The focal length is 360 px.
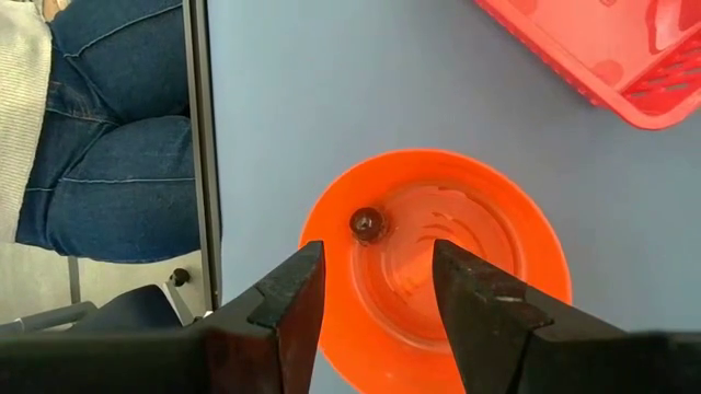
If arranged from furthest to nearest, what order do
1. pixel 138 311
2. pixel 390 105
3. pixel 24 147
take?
pixel 138 311
pixel 24 147
pixel 390 105

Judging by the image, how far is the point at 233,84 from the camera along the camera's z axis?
0.791ft

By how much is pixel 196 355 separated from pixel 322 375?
209mm

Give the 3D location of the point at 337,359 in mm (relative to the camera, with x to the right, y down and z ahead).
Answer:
(-5, 77, 168)

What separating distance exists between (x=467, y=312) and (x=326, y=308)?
4.18 inches

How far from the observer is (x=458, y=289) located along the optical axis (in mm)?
91

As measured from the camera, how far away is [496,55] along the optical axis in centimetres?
17.5

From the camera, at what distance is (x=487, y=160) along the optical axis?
0.179 m

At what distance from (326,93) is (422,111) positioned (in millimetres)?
59

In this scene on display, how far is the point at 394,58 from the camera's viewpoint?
19.6 cm

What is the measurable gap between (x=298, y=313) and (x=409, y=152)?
9.6 cm

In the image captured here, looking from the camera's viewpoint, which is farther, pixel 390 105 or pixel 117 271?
pixel 117 271

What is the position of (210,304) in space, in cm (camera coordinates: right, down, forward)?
(-9.8, 7.7, 25.5)

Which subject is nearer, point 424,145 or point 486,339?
point 486,339

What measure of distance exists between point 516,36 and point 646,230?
104mm

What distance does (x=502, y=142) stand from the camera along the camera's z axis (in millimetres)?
176

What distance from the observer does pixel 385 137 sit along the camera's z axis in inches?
7.88

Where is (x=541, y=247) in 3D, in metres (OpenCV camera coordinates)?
(0.077, 0.020, 0.141)

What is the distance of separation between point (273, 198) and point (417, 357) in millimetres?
127

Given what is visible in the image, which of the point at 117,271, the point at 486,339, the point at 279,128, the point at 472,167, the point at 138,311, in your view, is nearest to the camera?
the point at 486,339

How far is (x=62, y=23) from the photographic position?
455 millimetres

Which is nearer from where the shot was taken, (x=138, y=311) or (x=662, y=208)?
(x=662, y=208)

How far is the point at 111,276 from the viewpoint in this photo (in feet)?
4.374
